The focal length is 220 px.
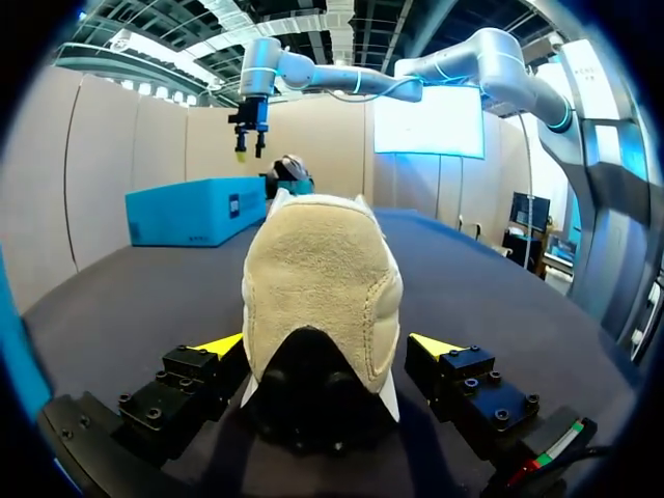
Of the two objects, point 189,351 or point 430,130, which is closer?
point 189,351

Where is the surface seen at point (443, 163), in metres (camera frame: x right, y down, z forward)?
(1.159, -0.931, 1.898)

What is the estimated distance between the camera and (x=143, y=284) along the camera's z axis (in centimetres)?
23.5

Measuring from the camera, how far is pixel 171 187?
1.174 ft

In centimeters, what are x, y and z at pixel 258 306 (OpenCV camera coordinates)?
(-2.4, 1.8, 7.0)

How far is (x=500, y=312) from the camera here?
7.86 inches

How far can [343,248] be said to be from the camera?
66 millimetres

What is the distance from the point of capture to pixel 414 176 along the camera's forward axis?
206.4cm

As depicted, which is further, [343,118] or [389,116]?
[343,118]

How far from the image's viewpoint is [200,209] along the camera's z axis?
0.379 metres

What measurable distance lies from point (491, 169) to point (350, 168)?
1626mm

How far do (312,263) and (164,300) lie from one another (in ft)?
0.826

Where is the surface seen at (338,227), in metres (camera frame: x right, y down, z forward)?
(0.003, -0.008, 0.065)

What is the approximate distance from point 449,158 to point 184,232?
230.9cm

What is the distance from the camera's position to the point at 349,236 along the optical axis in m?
0.066

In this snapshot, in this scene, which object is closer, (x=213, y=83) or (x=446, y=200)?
(x=446, y=200)

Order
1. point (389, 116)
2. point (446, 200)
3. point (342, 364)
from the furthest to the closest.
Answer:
point (446, 200), point (389, 116), point (342, 364)

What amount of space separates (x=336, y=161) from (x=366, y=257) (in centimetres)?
242.6

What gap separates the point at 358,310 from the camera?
0.220ft

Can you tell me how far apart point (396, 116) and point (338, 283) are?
2.142 m

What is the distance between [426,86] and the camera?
4.471 ft

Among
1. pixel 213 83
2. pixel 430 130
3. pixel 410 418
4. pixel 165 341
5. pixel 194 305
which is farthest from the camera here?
pixel 213 83

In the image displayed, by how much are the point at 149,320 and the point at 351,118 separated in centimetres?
250.3
